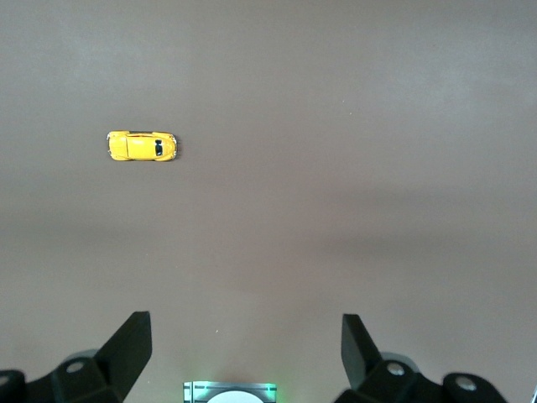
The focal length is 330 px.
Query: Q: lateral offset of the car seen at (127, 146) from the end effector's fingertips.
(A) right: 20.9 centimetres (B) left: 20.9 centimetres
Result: B
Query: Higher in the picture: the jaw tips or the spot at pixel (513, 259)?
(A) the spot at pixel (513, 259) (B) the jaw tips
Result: A
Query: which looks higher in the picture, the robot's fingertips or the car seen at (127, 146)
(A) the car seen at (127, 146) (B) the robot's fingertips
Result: A
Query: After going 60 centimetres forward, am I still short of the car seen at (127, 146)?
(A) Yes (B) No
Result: B
